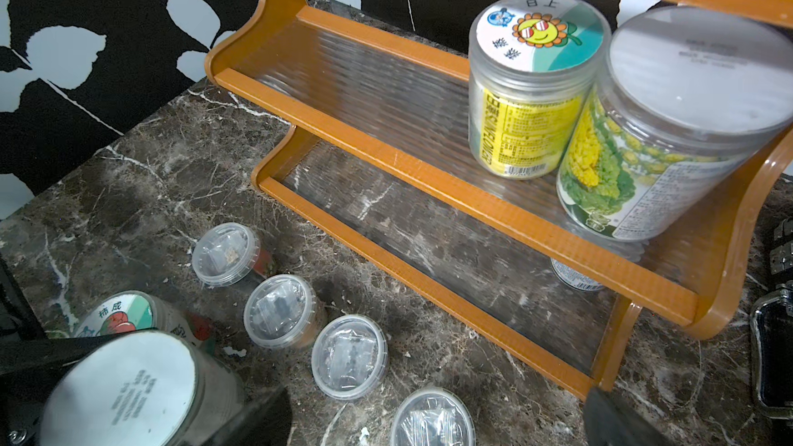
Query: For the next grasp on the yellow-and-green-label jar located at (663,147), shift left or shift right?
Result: I'm going with right.
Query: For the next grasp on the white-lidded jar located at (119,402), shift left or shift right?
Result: I'm going with left.
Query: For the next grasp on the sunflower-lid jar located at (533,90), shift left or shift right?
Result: I'm going with right.
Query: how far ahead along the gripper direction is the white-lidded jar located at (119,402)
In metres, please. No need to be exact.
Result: Approx. 0.07 metres.
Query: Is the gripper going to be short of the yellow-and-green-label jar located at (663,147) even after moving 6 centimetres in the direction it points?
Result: yes
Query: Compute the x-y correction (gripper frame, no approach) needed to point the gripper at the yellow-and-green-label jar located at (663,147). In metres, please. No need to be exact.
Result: The gripper should go 0.11 metres right and 0.06 metres up.
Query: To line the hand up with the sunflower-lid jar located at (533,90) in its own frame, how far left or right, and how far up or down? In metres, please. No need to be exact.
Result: The alignment correction needed for the sunflower-lid jar located at (533,90) in the tool frame is 0.06 metres right and 0.08 metres up.
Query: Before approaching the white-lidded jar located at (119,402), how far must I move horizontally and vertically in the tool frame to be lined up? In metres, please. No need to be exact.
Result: In gripper coordinates, pointing the fingers straight at the white-lidded jar located at (119,402) calls for a shift of 0.21 metres left and 0.09 metres down.
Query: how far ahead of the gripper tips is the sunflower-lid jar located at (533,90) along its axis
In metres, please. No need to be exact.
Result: 0.13 metres ahead.
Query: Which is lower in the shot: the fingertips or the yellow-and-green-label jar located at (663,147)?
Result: The fingertips are lower in the shot.
